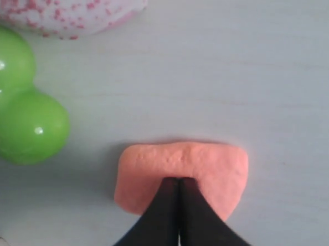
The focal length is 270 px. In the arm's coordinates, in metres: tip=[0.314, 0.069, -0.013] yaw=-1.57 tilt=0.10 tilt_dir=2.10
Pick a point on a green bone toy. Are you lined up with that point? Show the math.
Green bone toy: at (28, 119)
Where the gripper would land: (182, 179)
Error right in the picture: about -0.058 m
Error up in the picture: about 0.037 m
Picture right, in the arm's axes = (cos(yaw), sin(yaw)) = (cos(-1.57), sin(-1.57)) = (0.001, -1.000)
Picture up, in the arm's axes = (-sin(yaw), cos(yaw)) = (1.000, 0.001)
Move = error right * picture right + error up * picture up = -0.058 * (0.001, -1.000) + 0.037 * (1.000, 0.001) = (0.037, 0.058) m
Goal = tip + move = (0.314, 0.069) + (0.037, 0.058) = (0.351, 0.127) m
Distance to move = sqrt(0.037^2 + 0.058^2) = 0.069 m
Lined up (within 0.02 m)? 0.069 >= 0.02, so no
